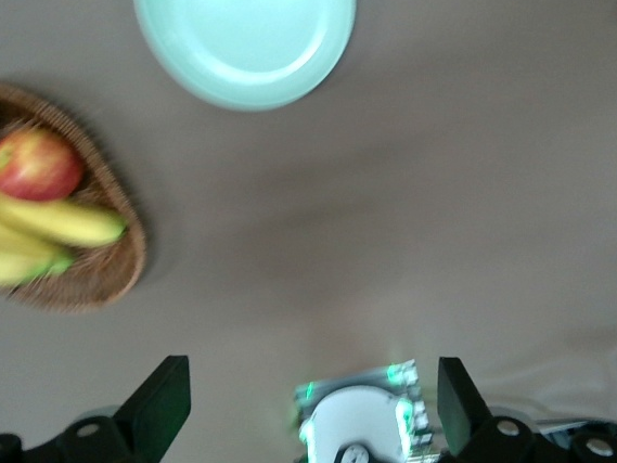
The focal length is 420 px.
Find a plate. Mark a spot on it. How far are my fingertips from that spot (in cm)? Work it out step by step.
Where the fingertips would meet: at (315, 366), depth ≈ 16.4 cm
Plate: at (245, 21), depth ≈ 41.1 cm
Ahead = object depth - fingertip depth = 41.1 - 16.4 = 24.7 cm
Right of the fingertips ≈ -8.4 cm
Down from the fingertips ≈ -24.6 cm
Distance = √(ahead² + right² + down²) = √(24.7² + (-8.4)² + (-24.6)²) = 35.9 cm
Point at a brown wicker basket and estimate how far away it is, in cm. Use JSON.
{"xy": [103, 272], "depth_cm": 51.8}
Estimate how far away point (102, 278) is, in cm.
51.8
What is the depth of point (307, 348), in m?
0.619
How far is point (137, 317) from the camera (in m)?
0.569
